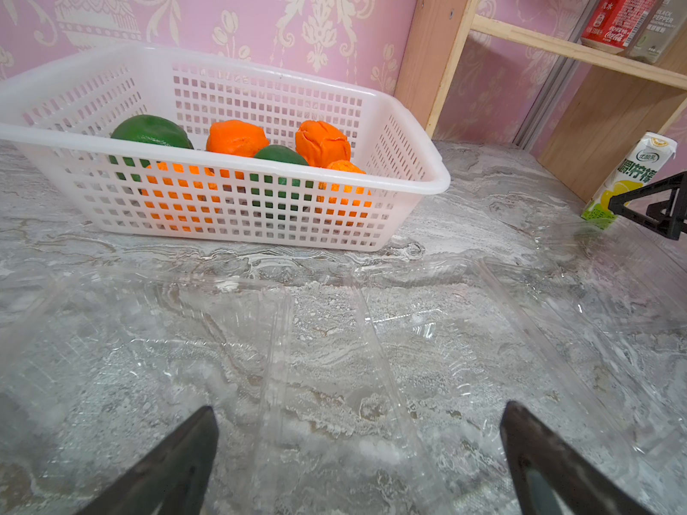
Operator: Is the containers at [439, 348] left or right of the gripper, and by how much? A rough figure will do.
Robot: Right 7 centimeters.
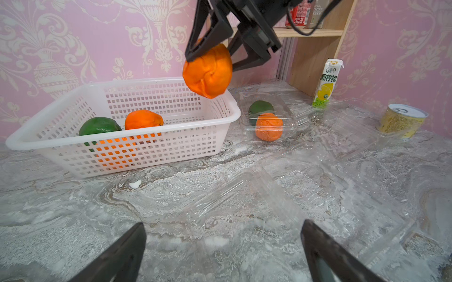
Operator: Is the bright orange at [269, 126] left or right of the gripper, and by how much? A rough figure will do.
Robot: Right 10 centimeters.
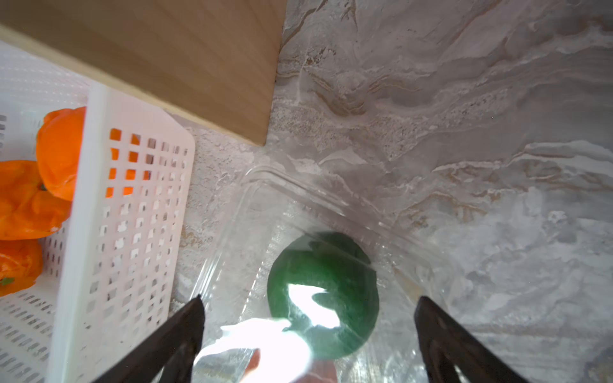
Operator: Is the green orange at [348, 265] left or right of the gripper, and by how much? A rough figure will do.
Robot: Right 2 centimeters.
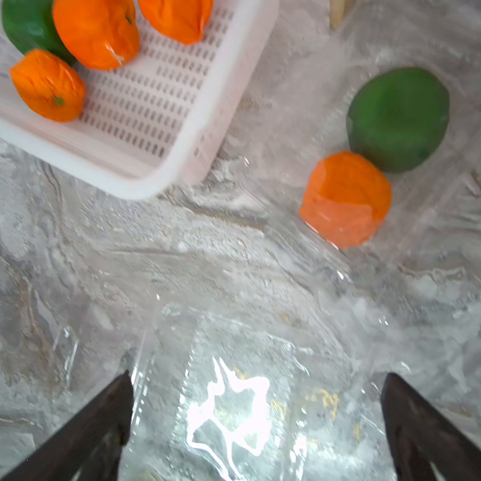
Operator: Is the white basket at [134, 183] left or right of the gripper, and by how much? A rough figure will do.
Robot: Left 8 centimeters.
